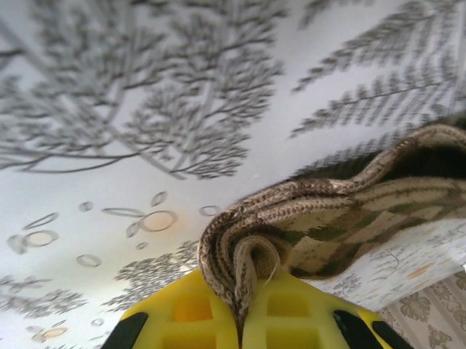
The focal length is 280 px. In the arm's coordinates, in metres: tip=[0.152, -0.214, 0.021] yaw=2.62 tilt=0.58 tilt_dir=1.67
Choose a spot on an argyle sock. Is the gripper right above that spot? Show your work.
Argyle sock: at (342, 218)
Where the gripper would land: (228, 248)
Gap right in the picture ≈ 0.035 m
Gap up in the picture ≈ 0.015 m
Picture right, in the arm's axes = (cos(yaw), sin(yaw)) = (cos(2.62), sin(2.62)) = (-0.867, 0.498)
Picture up, in the arm's axes = (-sin(yaw), cos(yaw)) = (-0.498, -0.867)
Move = gap right · picture right + gap up · picture up = 0.035 · (-0.867, 0.498) + 0.015 · (-0.498, -0.867) = (-0.038, 0.004) m
Goal = tip + move = (0.152, -0.214) + (-0.038, 0.004) = (0.114, -0.210) m
Length of the move = √((-0.038)² + 0.004²) = 0.038 m
Lined up (within 0.02 m)? 0.038 ≥ 0.02, so no
